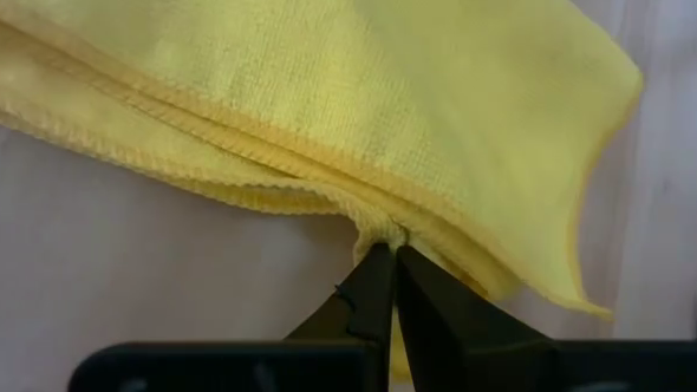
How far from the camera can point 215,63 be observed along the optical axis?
0.105 m

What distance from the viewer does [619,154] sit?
18.6 cm

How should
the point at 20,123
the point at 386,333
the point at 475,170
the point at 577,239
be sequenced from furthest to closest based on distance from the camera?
1. the point at 577,239
2. the point at 475,170
3. the point at 20,123
4. the point at 386,333

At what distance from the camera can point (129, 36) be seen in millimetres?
98

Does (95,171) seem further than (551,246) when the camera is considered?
No

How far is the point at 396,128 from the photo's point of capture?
0.115 m

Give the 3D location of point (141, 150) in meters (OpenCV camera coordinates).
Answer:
(-0.054, -0.012, 0.100)

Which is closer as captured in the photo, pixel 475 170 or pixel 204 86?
pixel 204 86

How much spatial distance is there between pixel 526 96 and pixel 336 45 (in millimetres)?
82

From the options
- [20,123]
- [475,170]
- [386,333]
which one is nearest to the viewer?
[386,333]

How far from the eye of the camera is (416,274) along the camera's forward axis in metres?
0.084

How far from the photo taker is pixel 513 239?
0.128 m

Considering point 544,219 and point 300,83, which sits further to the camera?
point 544,219

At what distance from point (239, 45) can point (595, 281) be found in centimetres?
17.8

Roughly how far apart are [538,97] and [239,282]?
0.432ft

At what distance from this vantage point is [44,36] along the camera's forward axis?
9.1 cm

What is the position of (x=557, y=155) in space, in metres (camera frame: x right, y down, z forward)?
(0.083, -0.016, 0.149)

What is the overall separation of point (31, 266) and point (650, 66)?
280 mm

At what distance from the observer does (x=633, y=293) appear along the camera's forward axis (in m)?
0.181

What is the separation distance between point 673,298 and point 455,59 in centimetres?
17.3

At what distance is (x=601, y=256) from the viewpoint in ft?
0.573

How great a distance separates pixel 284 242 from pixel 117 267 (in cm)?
4.6

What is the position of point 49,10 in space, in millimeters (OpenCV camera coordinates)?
(-70, -44, 90)
